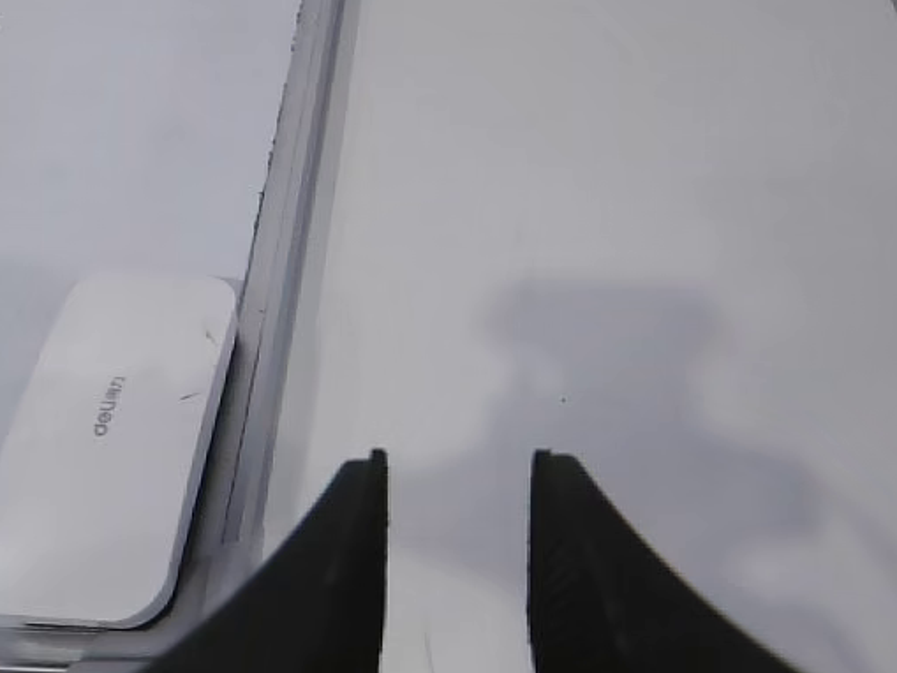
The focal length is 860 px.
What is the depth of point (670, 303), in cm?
39.3
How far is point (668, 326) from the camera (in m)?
0.385
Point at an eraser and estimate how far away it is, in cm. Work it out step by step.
Location: (103, 448)
Edge pixels: (12, 423), (202, 470)
Span in pixels = √((202 - 12)² + (470 - 423)²) = 196 px
Real span ≈ 6.5 cm
Depth = focal length · real span / span in pixels = 860 · 6.5 / 196 = 28.5 cm
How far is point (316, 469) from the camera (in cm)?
33.8
